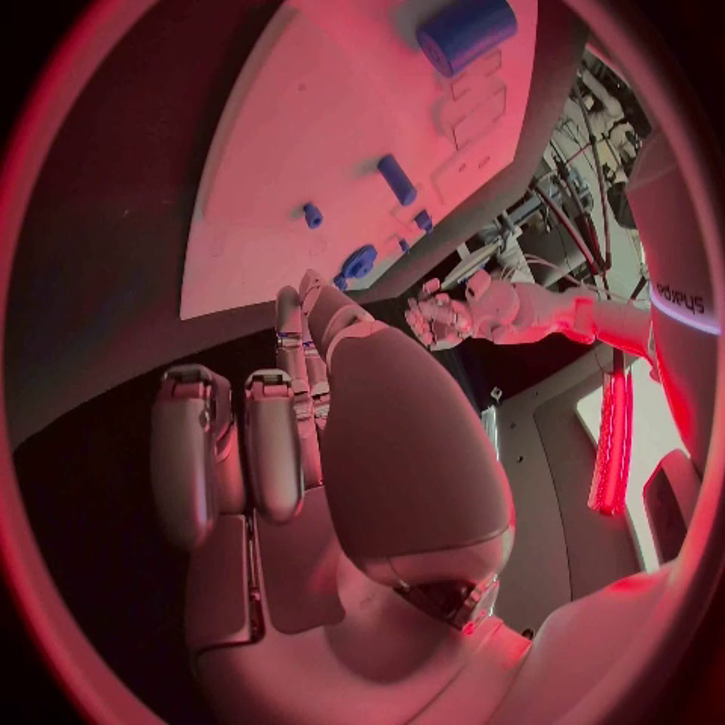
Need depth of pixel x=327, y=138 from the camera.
~10.7 centimeters.
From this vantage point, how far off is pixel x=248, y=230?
~13.7 centimeters.
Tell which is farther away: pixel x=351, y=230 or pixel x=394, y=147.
Pixel x=351, y=230.
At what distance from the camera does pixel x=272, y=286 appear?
~22.9 centimeters.
